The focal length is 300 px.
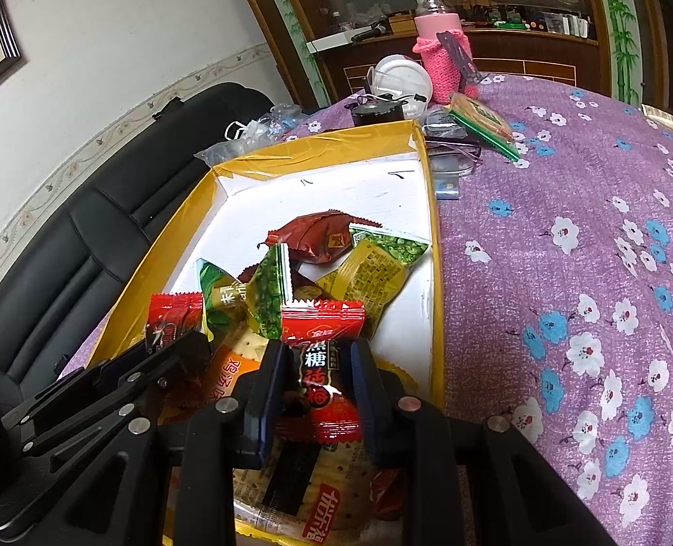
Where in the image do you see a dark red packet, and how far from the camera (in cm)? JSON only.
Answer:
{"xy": [316, 236], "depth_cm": 17.9}

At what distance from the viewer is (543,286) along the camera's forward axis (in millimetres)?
146

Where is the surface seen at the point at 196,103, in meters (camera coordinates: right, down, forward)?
(-0.601, -0.748, 1.030)

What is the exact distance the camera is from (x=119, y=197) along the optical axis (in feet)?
2.718

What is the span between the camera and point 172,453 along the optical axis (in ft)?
0.198

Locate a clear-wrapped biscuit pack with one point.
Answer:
[320,490]

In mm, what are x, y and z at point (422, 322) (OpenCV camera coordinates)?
(47, 27, 155)

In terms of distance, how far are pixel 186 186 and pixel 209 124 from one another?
1.000 feet

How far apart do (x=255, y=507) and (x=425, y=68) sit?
19.94 inches

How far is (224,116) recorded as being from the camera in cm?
108.5

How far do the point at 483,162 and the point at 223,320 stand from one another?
0.261 metres

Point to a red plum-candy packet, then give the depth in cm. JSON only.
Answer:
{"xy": [323, 360], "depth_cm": 11.4}

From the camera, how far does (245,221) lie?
27.9 centimetres

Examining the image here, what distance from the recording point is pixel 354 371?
4.13 inches

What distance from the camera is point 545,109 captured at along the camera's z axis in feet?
0.943

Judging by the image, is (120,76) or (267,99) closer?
(120,76)

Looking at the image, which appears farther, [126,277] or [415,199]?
[126,277]

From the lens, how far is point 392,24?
95.1cm

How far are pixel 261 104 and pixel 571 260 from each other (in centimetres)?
142.0

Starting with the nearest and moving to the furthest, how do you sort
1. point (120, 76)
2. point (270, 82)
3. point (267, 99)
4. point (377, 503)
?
point (377, 503) < point (120, 76) < point (267, 99) < point (270, 82)
